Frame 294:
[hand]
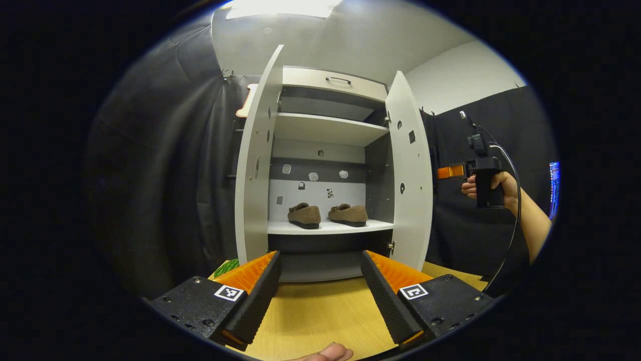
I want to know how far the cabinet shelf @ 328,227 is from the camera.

~53.2 centimeters.

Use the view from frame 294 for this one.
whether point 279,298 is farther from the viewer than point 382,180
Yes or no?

No.

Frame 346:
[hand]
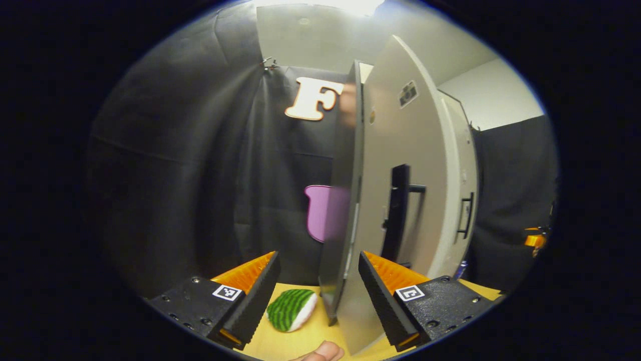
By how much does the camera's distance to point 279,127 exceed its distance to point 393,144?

~44.6 centimeters.

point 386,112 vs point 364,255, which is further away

Point 386,112.

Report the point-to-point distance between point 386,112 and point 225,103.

~48.3 centimeters.

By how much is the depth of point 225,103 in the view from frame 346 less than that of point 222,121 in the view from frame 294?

35.8 centimeters.

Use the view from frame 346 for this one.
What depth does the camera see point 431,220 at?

~13.7 centimeters.

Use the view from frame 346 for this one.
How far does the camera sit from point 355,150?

~35.3 centimeters.

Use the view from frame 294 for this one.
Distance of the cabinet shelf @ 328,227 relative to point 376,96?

~66.4 centimeters.

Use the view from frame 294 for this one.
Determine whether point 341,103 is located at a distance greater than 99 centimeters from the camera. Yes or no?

No.

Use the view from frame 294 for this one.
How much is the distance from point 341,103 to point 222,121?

~68.9 centimeters.

